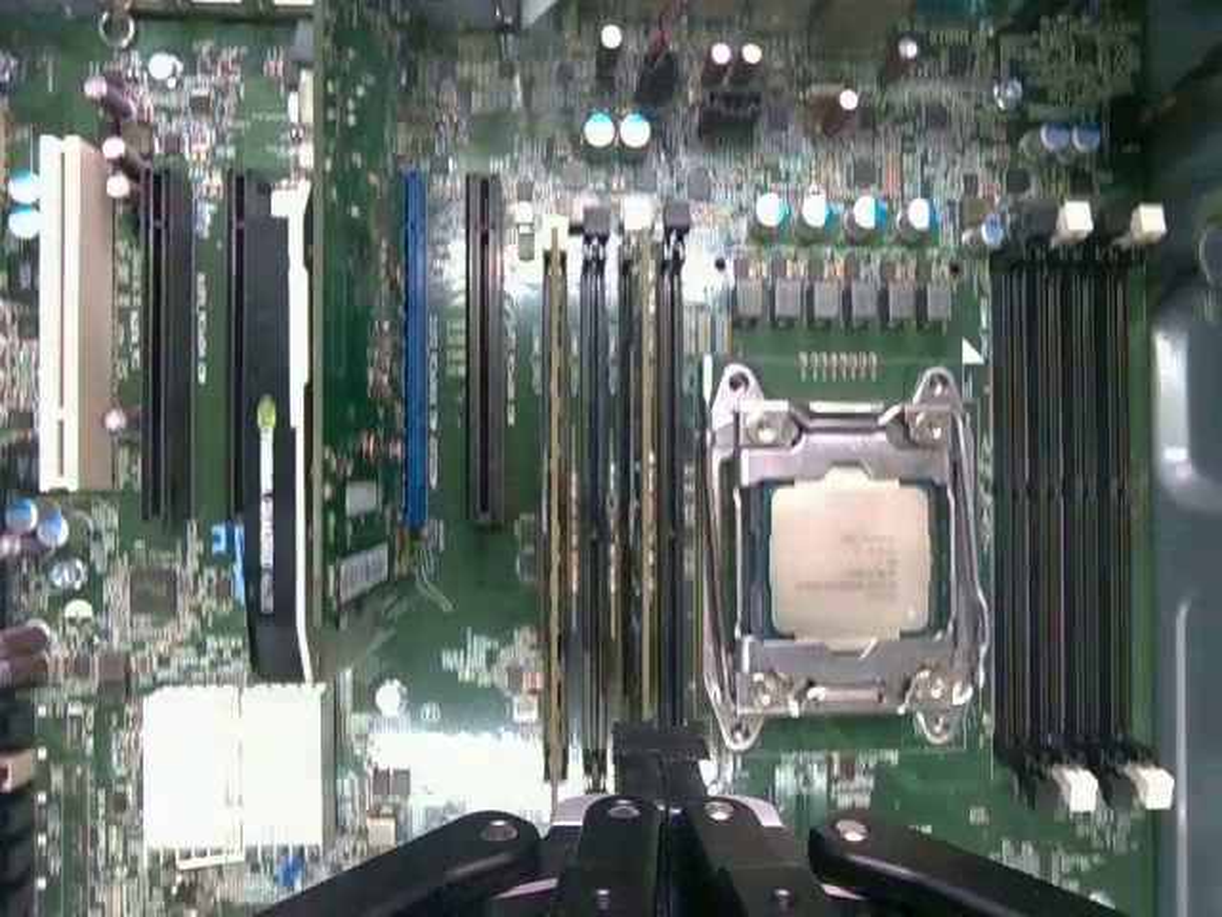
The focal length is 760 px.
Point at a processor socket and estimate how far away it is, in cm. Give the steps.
Position in the image: (850, 554)
Endpoints: (838, 404), (846, 713)
Span in pixels = √((846 - 838)² + (713 - 404)²) = 309 px
True span ≈ 8.3 cm
Distance = focal length · true span / span in pixels = 760 · 8.3 / 309 = 20.4 cm
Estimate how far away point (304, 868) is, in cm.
19.7
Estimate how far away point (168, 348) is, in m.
0.192
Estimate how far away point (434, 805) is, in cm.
20.0
